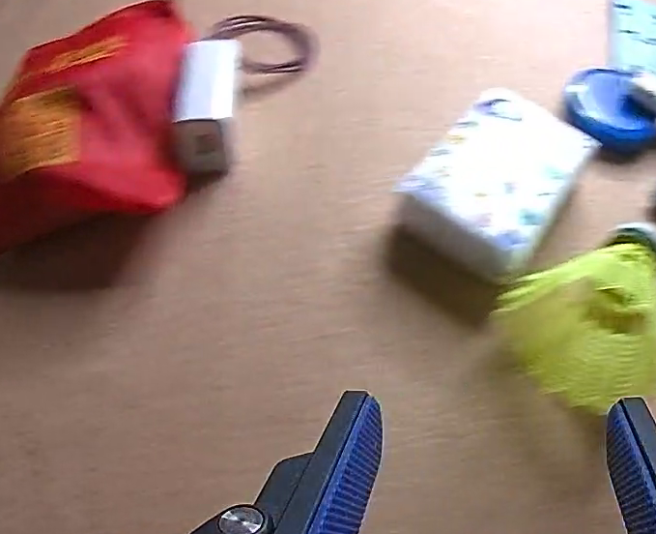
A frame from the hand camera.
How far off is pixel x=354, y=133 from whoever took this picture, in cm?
28.5

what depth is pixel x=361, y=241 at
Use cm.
25.7

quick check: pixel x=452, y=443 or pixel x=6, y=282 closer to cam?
pixel x=452, y=443

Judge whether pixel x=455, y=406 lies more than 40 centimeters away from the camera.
no

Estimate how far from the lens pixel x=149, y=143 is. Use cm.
25.2

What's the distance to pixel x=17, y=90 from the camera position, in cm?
25.3

